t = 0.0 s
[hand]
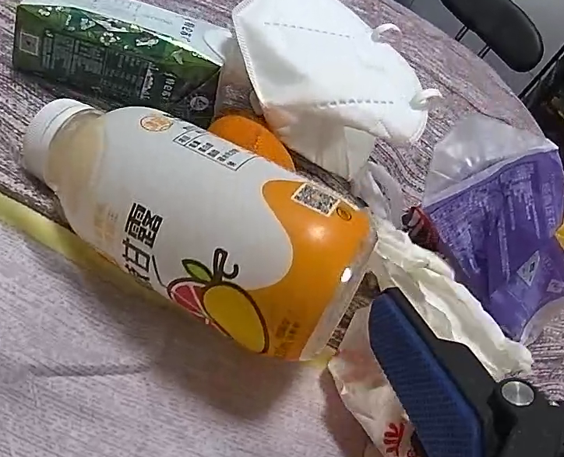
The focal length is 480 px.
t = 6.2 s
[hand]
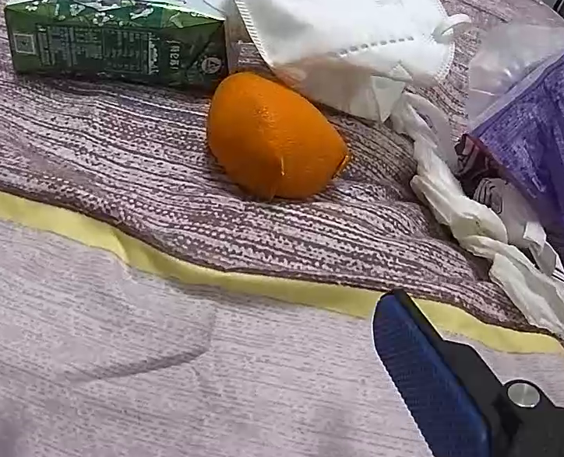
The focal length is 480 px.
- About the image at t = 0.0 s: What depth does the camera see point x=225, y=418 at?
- 17.2 cm
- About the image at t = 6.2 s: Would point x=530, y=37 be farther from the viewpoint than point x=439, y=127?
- no
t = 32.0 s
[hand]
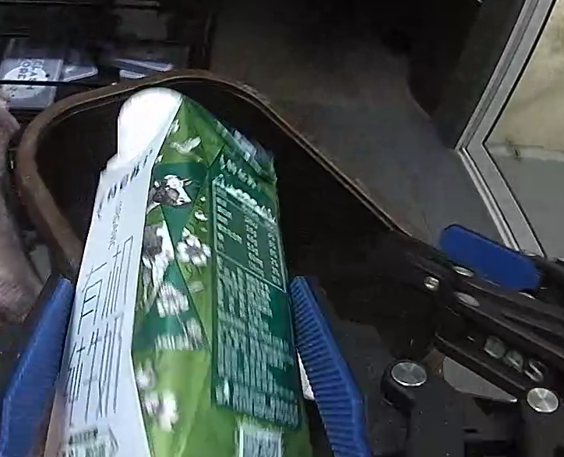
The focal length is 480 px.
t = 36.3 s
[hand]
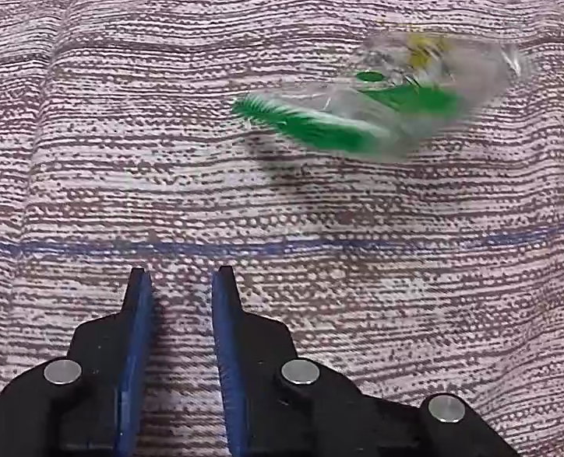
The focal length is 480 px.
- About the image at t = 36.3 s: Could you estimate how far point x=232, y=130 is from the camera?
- 15.5 cm
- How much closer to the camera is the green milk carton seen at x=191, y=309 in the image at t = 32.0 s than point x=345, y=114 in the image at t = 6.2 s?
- 15.5 cm
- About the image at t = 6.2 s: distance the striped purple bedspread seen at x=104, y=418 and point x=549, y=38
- 26.9 cm
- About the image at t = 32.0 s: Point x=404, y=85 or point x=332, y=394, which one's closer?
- point x=332, y=394
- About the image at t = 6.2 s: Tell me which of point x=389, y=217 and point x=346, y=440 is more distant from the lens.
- point x=389, y=217
